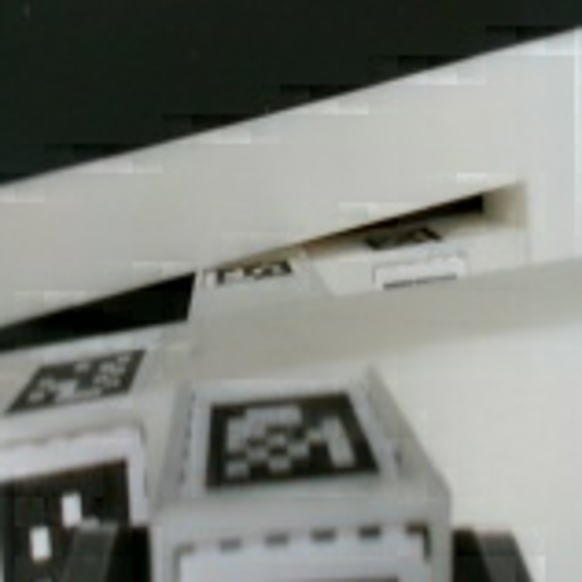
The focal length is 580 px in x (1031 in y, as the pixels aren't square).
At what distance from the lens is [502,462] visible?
0.322 ft

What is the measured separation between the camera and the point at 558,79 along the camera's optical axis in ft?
0.524

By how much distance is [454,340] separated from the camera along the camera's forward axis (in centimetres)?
9.7

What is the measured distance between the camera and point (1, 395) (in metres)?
0.095

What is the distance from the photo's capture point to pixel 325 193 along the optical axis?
15.8 cm

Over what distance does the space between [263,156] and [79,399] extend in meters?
0.076

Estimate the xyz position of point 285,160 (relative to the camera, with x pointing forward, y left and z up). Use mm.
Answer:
(156, 1, 20)

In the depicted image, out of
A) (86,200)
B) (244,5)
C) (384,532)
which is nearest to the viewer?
(384,532)

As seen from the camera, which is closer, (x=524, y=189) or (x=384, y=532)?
(x=384, y=532)

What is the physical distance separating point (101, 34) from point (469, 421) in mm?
132

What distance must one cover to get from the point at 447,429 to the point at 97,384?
57mm

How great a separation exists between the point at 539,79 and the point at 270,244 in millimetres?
76

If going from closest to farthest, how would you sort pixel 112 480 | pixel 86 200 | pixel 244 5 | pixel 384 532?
1. pixel 384 532
2. pixel 112 480
3. pixel 86 200
4. pixel 244 5

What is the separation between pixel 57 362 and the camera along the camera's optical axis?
4.03 inches

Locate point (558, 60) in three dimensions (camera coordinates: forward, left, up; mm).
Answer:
(159, -71, 35)

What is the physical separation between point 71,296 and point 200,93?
0.178 feet

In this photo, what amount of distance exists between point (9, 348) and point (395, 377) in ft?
0.453

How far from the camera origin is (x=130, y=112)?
0.591 feet

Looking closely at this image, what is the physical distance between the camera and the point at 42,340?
18.1 centimetres

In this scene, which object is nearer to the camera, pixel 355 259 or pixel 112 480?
pixel 112 480

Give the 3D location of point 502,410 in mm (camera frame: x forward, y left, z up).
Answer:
(98, -34, -11)

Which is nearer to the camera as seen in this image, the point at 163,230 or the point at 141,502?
the point at 141,502

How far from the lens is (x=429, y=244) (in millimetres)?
155
